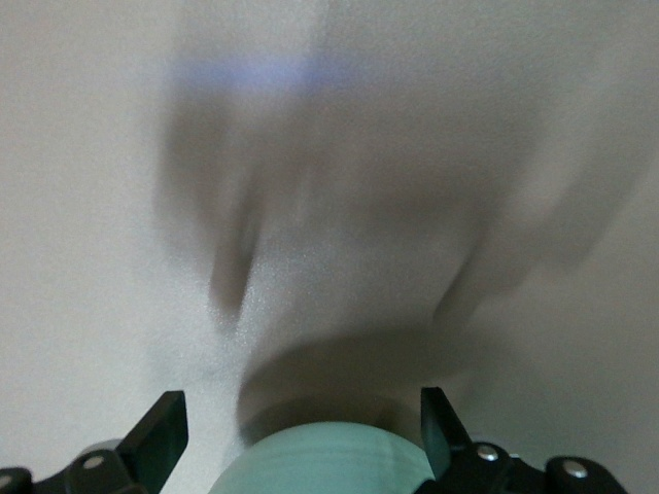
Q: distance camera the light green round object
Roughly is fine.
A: 0.15 m
